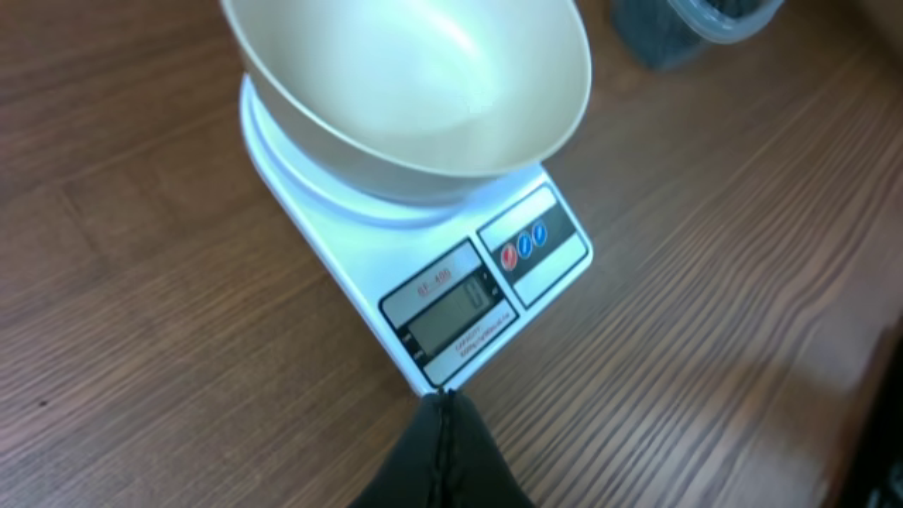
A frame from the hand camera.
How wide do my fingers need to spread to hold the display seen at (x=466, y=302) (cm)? 1.9 centimetres
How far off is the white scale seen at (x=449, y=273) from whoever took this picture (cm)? 25.3 centimetres
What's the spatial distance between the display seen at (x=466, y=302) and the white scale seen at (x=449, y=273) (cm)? 1.9 centimetres
